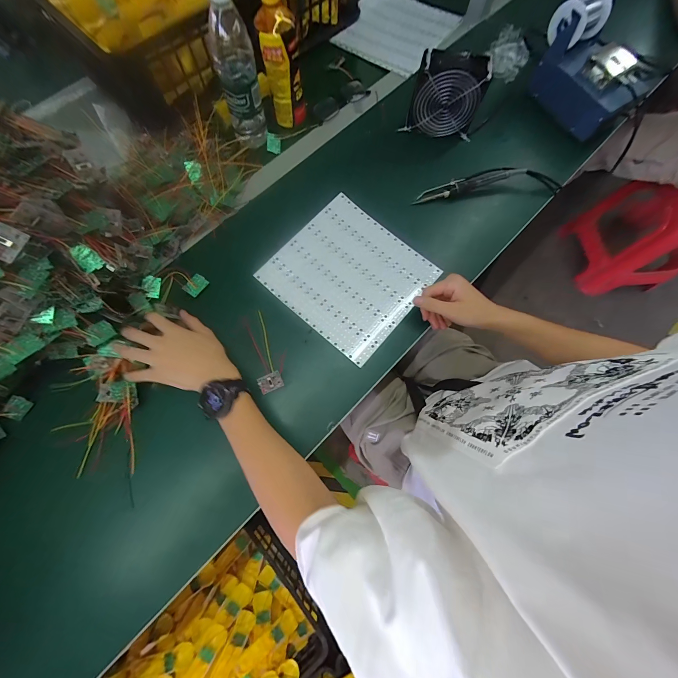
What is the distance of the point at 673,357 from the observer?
279 millimetres

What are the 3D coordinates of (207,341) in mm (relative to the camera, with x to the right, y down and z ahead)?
(-194, 4, 432)

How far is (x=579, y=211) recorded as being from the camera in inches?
51.52

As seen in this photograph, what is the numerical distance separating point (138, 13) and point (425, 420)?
2.611 feet

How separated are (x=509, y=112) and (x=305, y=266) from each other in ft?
1.867

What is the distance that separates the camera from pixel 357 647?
7.59 inches

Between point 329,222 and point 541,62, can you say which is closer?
point 329,222

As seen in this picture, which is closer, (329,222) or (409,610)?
(409,610)

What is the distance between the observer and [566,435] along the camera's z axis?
22.8 centimetres

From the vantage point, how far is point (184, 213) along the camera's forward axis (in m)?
0.513

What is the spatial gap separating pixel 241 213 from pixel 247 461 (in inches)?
17.31

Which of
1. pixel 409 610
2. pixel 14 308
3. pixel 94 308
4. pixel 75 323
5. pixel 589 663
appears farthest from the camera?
pixel 94 308

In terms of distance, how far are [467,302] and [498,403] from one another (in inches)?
6.16

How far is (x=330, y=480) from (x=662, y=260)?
65.26 inches

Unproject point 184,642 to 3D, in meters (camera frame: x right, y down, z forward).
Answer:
(-0.408, 0.802, 0.772)

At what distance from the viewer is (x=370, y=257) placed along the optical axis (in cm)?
52.4

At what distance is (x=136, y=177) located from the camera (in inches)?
19.06

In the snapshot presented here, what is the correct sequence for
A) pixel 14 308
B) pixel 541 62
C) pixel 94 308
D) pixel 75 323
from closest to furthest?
pixel 14 308 → pixel 75 323 → pixel 94 308 → pixel 541 62

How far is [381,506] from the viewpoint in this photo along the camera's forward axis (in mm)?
259

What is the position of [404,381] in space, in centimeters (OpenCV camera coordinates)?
(13.6, 8.9, 60.9)

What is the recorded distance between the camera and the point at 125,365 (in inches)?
17.48

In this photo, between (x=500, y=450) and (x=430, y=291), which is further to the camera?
(x=430, y=291)

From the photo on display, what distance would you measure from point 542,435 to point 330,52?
2.786ft
